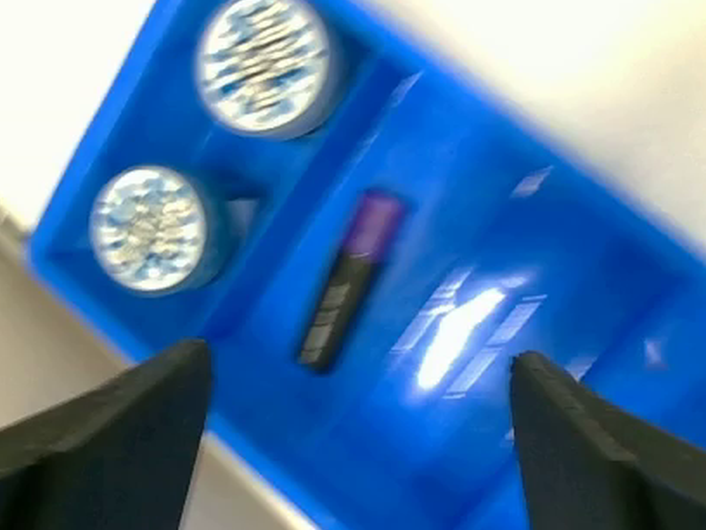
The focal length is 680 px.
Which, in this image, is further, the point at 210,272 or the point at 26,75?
the point at 26,75

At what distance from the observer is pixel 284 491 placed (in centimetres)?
31.0

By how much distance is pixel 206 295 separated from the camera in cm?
35.2

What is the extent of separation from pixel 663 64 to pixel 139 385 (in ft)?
0.968

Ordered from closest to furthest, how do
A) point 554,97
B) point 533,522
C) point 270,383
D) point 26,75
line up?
point 533,522 → point 554,97 → point 270,383 → point 26,75

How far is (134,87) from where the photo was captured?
0.318 metres

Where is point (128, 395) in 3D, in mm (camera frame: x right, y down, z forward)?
(-36, 21, 110)

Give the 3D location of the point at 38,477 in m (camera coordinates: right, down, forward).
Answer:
(-0.036, 0.025, 0.079)

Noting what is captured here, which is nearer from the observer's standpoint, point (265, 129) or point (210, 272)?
point (265, 129)

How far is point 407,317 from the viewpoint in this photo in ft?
1.205

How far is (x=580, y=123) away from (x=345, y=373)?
0.182 meters

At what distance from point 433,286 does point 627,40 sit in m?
0.153

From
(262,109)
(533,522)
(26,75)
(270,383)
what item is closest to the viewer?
(533,522)

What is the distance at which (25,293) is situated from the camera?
1.567ft

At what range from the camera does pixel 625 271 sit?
0.328 metres

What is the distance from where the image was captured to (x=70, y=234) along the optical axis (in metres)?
0.347

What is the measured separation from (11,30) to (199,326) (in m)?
0.242

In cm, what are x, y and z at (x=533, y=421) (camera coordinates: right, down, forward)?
(3.5, 3.0, 12.9)

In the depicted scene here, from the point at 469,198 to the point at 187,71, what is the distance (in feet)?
0.502

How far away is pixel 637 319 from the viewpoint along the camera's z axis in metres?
0.328

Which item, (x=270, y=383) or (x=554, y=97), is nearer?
(x=554, y=97)

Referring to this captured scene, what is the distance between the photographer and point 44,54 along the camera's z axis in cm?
43.2

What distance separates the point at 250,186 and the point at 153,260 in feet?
0.241
